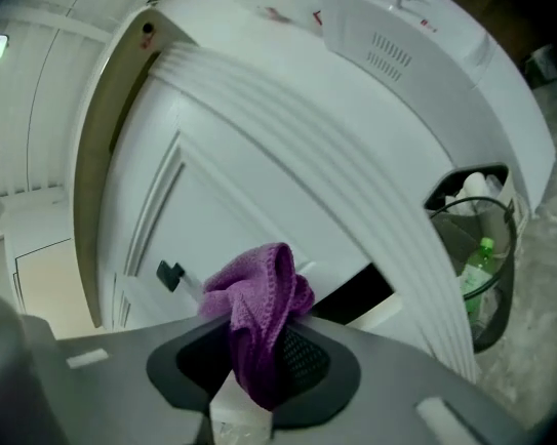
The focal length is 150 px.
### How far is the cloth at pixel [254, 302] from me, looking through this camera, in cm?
7.8 centimetres

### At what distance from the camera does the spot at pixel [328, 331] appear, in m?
0.066 metres

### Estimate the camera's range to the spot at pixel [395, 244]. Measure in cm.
10.3 centimetres

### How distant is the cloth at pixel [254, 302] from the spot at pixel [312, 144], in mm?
107 millimetres

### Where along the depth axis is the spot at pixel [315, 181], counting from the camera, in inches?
4.1 inches

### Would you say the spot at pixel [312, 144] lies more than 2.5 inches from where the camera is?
Yep

